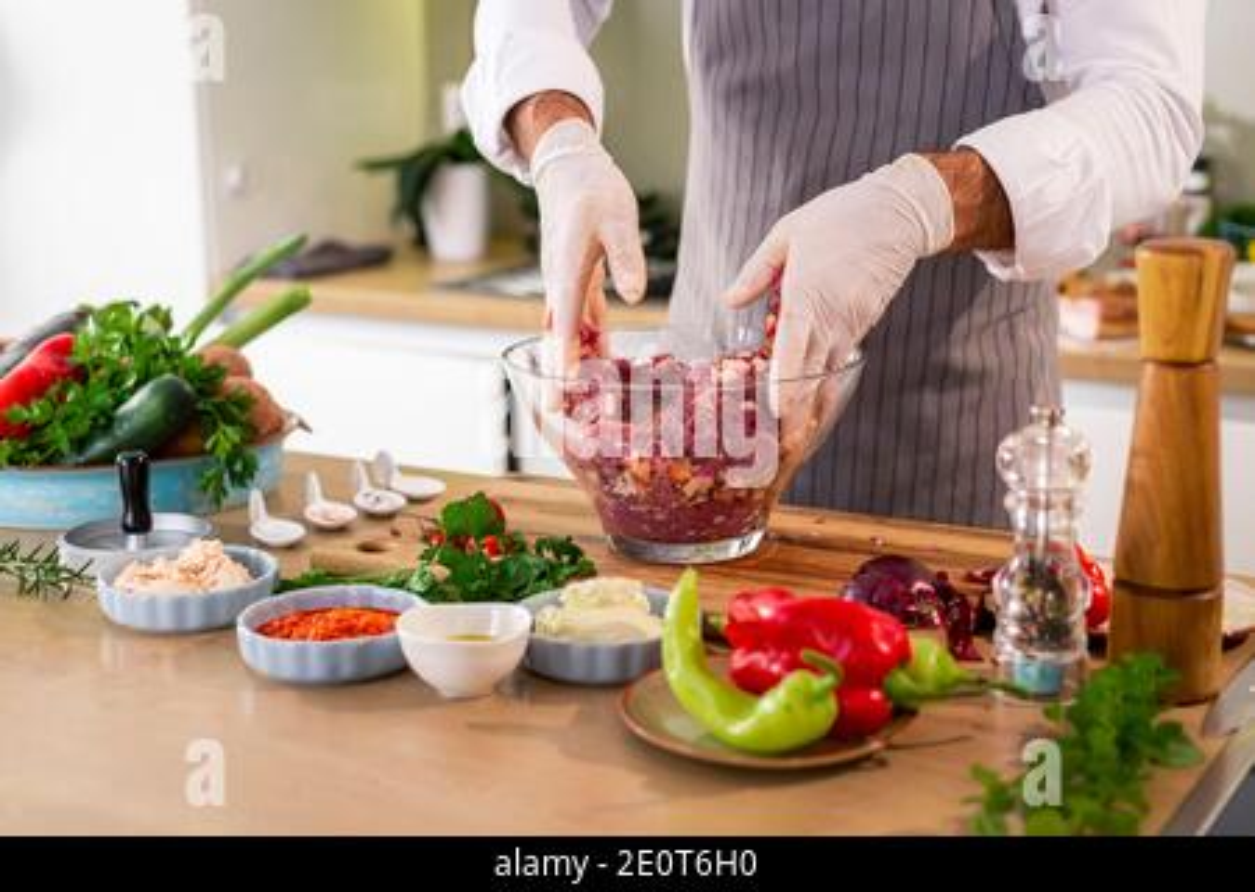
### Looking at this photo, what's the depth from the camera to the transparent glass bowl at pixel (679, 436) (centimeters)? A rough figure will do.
218 cm.

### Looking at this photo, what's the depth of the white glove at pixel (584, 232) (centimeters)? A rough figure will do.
230 cm.

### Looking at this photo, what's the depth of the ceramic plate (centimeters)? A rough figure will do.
185 cm.

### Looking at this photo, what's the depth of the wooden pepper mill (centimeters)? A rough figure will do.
192 cm.

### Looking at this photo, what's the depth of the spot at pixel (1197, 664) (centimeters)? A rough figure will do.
195 cm.

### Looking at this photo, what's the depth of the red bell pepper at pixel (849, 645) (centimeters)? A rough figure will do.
186 cm.

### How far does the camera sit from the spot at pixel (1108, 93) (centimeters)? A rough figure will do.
232 cm.

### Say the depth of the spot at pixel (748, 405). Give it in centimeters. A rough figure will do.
219 cm.

